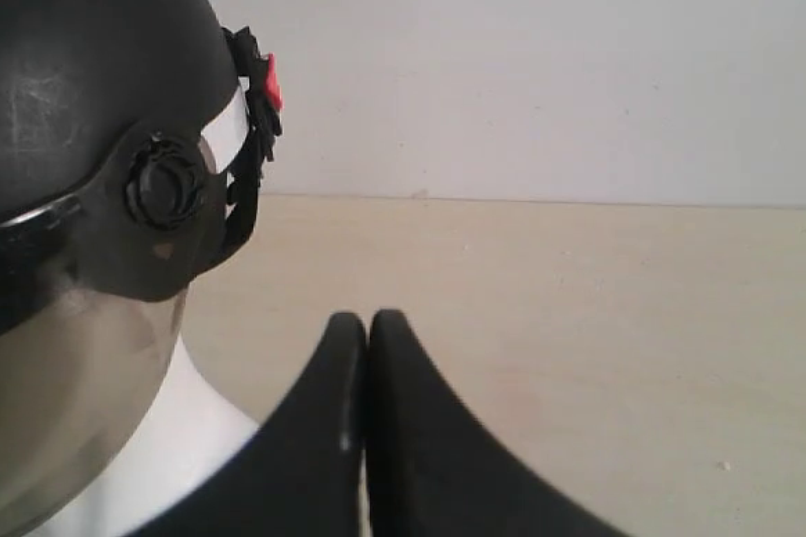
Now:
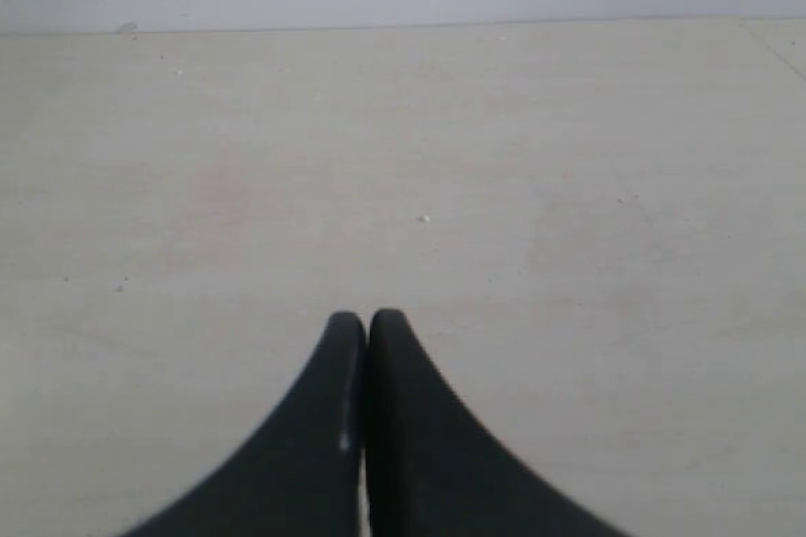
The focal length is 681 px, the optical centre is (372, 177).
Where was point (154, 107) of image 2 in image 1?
[446, 284]
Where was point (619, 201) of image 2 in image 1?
out of view
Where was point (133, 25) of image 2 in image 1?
[426, 192]
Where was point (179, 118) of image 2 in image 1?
[468, 300]
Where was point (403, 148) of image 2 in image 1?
[695, 365]
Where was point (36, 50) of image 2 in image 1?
[347, 212]
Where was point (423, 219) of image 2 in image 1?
[721, 463]
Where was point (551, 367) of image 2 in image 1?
out of view
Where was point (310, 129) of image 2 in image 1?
[594, 328]
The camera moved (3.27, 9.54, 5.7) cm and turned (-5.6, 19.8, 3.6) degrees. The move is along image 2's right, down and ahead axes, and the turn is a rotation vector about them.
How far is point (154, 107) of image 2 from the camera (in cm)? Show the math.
In image 1: (446, 284)
Lens distortion: small
With the camera's turn undone = (446, 284) rotated by (5.6, -19.8, -3.6) degrees = (212, 220)
Disparity in y = 220 − 107 = 113 px
Pixels from centre = 220 − 177 = 43 px
Depth = (focal length × move down − pixels from centre × move ahead) ÷ disparity = (681 × 9.54 − 43 × 5.7) ÷ 113 = (6496.74 − 245.1) ÷ 113 = 6251.64 ÷ 113 = 55.3 cm
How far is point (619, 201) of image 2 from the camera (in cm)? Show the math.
In image 1: out of view, so can't triangulate
Depth ≈ 44.3 cm
